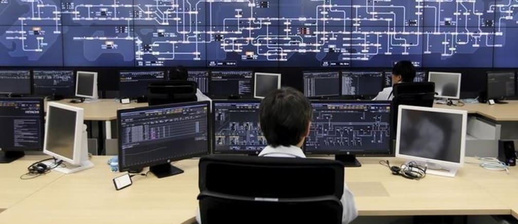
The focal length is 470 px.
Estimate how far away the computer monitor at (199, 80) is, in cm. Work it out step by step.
Opposite edges: (205, 70), (205, 94)
Actual span: about 30.5 cm
Span in the image = 94 - 70 = 24 px
Distance from the camera = focal length * actual span / span in the image = 470 * 30.5 / 24 = 597.3 cm
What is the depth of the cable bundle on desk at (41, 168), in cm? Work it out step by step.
Opposite edges: (19, 177), (63, 161)
Actual span: about 28.1 cm
Span in the image = sqrt((63 - 19)^2 + (177 - 161)^2) = 47 px
Distance from the camera = focal length * actual span / span in the image = 470 * 28.1 / 47 = 281.0 cm
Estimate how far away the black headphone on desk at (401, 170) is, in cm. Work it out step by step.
Opposite edges: (379, 162), (426, 168)
Actual span: about 28.3 cm
Span in the image = sqrt((426 - 379)^2 + (168 - 162)^2) = 47 px
Distance from the camera = focal length * actual span / span in the image = 470 * 28.3 / 47 = 283.0 cm
